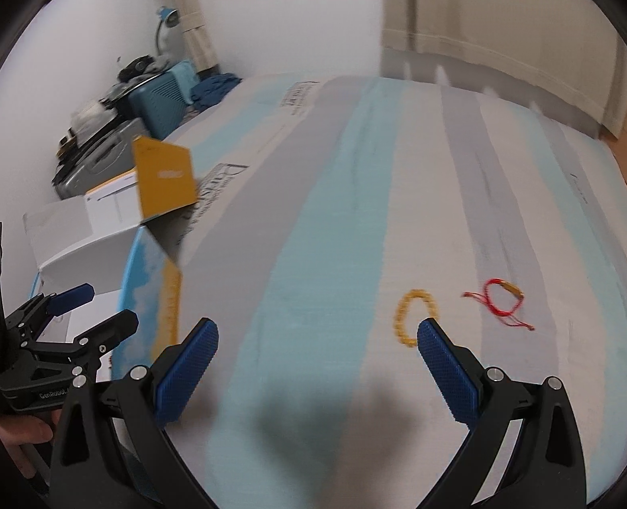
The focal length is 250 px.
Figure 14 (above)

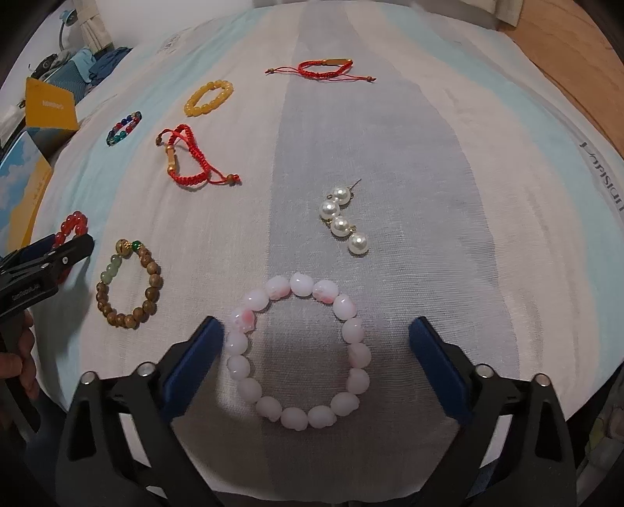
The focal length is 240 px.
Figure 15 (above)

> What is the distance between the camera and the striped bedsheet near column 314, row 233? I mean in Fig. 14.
15.2 inches, roughly.
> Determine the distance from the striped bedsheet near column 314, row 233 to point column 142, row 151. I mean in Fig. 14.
About 11.4 inches apart.
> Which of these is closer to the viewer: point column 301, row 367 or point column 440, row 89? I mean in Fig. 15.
Point column 301, row 367, by the look of it.
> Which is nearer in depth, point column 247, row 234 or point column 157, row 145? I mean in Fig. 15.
It looks like point column 247, row 234 is nearer.
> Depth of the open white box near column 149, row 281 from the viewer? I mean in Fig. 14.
Roughly 10.4 inches from the viewpoint.
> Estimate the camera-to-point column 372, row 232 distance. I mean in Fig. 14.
About 14.8 inches from the camera.
